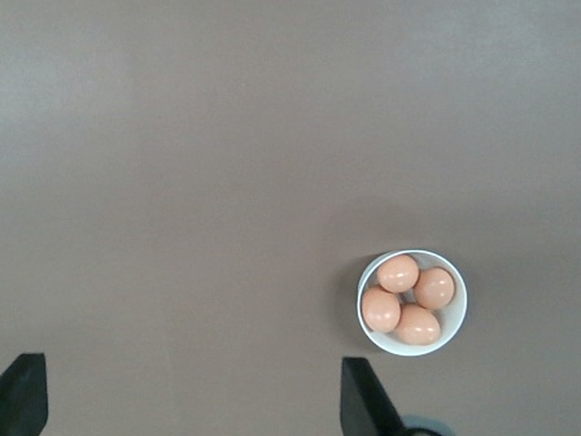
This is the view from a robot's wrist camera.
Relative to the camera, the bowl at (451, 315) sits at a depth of 21 inches.
